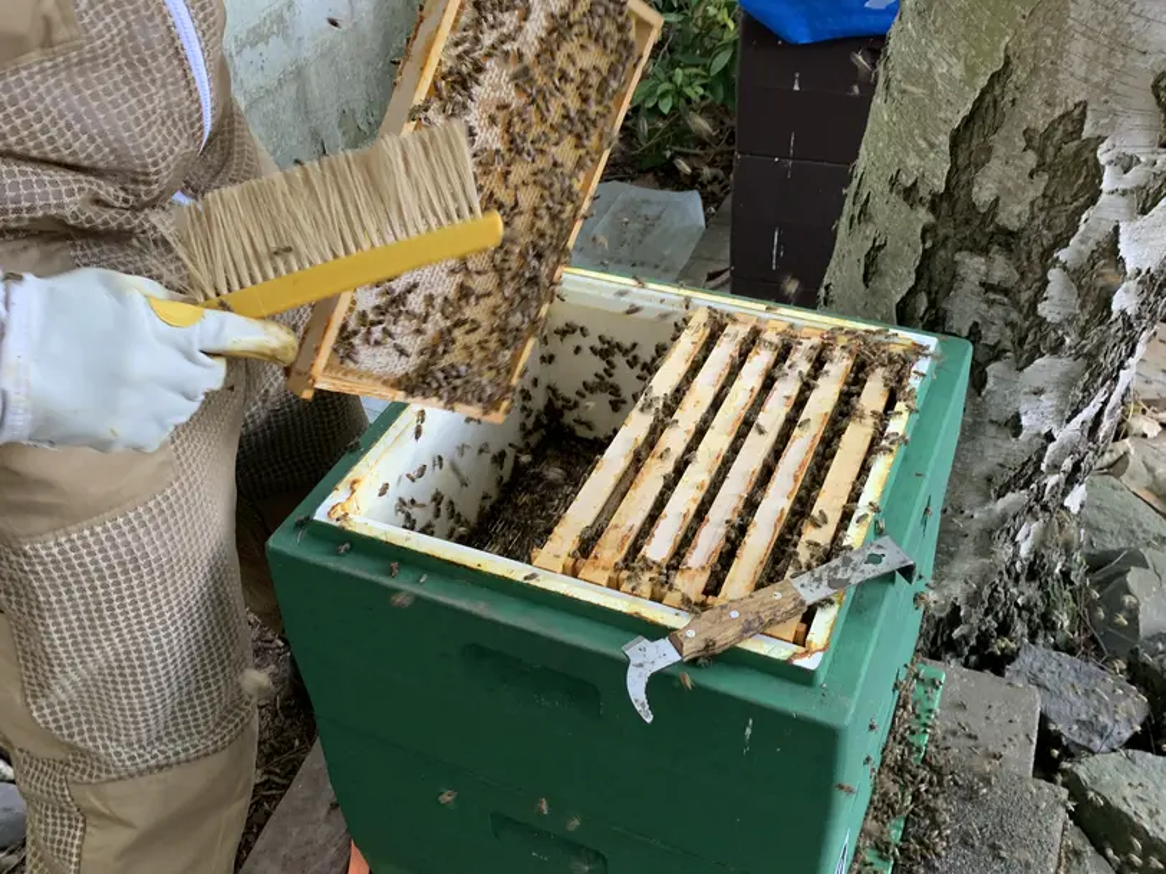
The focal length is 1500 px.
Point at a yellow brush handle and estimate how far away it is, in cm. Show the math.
Position in the image: (362, 267)
Edges: (201, 304), (500, 227)
Span in pixels = sqrt((500 - 201)^2 + (304 - 227)^2) = 309 px
Physical span ≈ 22.3 cm
Distance = focal length * physical span / span in pixels = 1500 * 22.3 / 309 = 108.3 cm
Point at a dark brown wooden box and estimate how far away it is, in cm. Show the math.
Position in the image: (794, 157)
Edges: (771, 297), (812, 45)
Span in pixels = sqrt((812 - 771)^2 + (297 - 45)^2) = 255 px
Physical span ≈ 43.6 cm
Distance = focal length * physical span / span in pixels = 1500 * 43.6 / 255 = 256.5 cm
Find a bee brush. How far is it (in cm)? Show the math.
Position in the image: (336, 224)
Edges: (187, 264), (474, 184)
Span in pixels = sqrt((474 - 187)^2 + (264 - 184)^2) = 298 px
Physical span ≈ 22.1 cm
Distance = focal length * physical span / span in pixels = 1500 * 22.1 / 298 = 111.2 cm
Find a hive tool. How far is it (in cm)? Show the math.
Position in the image: (756, 614)
Edges: (629, 675), (899, 548)
Span in pixels = sqrt((899 - 629)^2 + (675 - 548)^2) = 298 px
Physical span ≈ 21.6 cm
Distance = focal length * physical span / span in pixels = 1500 * 21.6 / 298 = 108.7 cm
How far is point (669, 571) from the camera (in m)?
1.160
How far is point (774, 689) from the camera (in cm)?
106.5
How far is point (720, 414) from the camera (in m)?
1.299
